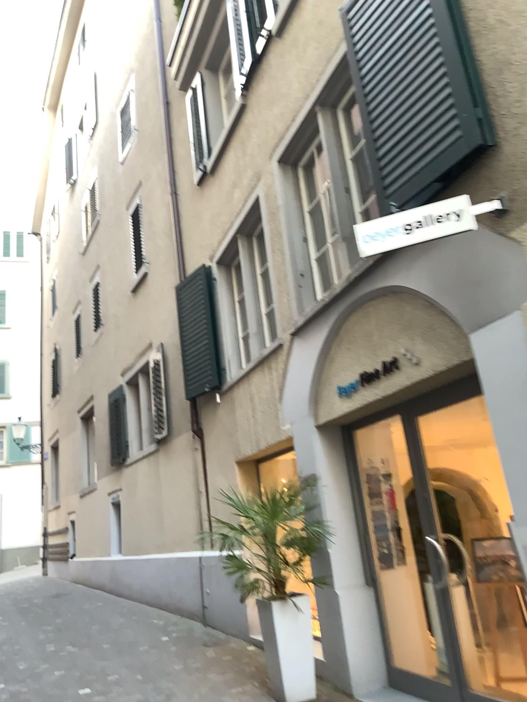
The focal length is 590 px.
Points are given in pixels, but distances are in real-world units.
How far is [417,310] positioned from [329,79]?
233 centimetres

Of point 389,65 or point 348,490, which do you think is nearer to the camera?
point 389,65

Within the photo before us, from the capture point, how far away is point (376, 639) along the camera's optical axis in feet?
14.6

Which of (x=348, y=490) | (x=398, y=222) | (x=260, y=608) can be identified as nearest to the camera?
(x=398, y=222)

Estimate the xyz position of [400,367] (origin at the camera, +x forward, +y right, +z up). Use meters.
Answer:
(3.73, 0.86, -0.12)

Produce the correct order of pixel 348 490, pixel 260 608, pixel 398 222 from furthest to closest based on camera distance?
1. pixel 348 490
2. pixel 260 608
3. pixel 398 222

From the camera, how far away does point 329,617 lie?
4.35 m

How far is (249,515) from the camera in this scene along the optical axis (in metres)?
4.43

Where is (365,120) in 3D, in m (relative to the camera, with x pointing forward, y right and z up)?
(3.67, 0.63, 1.43)

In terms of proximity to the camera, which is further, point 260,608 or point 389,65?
point 260,608

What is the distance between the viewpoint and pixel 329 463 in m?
4.66

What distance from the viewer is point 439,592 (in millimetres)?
3742

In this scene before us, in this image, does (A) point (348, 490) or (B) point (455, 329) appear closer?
(B) point (455, 329)

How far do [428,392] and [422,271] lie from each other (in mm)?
784

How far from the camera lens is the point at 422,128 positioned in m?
3.17

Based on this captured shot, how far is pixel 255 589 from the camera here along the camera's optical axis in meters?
4.42

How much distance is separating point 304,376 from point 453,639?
84.5 inches

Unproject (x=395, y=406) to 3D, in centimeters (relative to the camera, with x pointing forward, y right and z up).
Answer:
(397, 88, -38)

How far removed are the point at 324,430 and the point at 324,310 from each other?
37.5 inches

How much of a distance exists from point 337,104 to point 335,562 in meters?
3.63

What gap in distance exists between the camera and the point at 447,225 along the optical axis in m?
2.85

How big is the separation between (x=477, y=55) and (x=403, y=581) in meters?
3.71

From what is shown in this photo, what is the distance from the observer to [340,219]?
15.7ft
